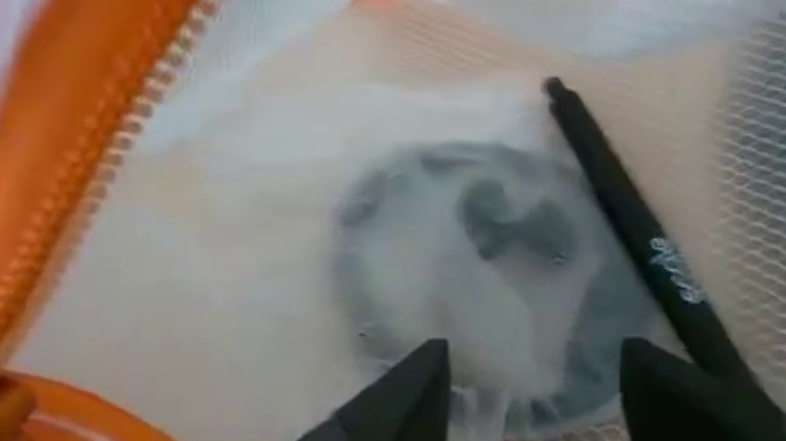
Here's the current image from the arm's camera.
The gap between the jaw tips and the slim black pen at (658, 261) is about 2 inches.
